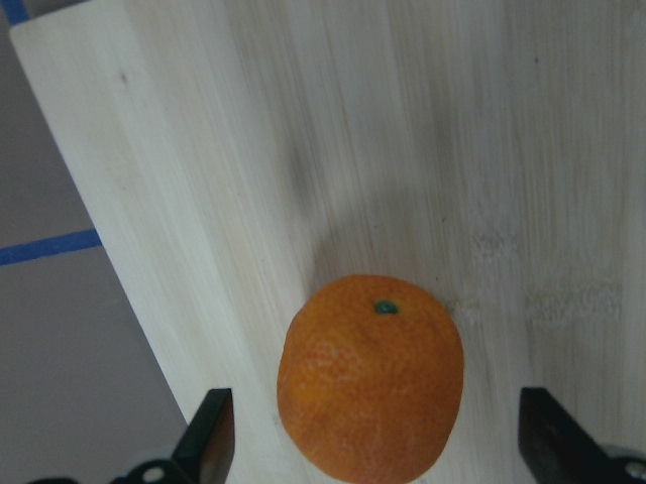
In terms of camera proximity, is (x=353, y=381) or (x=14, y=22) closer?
(x=353, y=381)

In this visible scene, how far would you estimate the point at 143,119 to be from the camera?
200 mm

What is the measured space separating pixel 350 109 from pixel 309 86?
0.02 meters

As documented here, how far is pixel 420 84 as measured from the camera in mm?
175

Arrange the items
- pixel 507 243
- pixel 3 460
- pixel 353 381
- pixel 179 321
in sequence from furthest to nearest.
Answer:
1. pixel 3 460
2. pixel 179 321
3. pixel 507 243
4. pixel 353 381

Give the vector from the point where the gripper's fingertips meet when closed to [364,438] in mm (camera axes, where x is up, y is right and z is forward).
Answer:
(-12, 2, 7)

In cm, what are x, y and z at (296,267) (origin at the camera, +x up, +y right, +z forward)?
(-1.1, -1.3, 21.6)

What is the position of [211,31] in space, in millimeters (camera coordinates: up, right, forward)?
(82, -44, 180)

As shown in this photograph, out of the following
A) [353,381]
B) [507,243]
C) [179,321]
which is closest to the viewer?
[353,381]

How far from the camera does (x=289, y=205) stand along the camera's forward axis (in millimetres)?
203

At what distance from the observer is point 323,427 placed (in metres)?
0.17

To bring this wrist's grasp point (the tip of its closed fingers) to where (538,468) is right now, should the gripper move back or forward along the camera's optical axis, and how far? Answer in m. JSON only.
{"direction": "back", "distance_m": 0.036}

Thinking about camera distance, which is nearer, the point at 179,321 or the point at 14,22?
the point at 14,22

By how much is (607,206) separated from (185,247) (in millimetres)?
182

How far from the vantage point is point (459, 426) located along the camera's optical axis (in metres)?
0.24

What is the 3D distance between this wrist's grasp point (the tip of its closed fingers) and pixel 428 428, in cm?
3.0

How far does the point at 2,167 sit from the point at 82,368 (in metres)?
0.13

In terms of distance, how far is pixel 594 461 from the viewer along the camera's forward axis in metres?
0.11

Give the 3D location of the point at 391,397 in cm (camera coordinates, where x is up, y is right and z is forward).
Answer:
(-5.5, 2.3, 16.7)

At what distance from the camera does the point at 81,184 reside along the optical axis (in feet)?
0.73

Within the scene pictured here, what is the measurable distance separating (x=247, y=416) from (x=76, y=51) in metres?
0.20

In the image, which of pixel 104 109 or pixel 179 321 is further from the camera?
pixel 179 321

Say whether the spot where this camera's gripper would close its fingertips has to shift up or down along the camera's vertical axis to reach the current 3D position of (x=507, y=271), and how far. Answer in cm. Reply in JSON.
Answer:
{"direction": "up", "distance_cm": 4.6}

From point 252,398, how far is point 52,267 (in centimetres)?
13.0

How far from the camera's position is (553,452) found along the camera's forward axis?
11.5cm

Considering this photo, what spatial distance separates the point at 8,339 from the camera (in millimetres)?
284
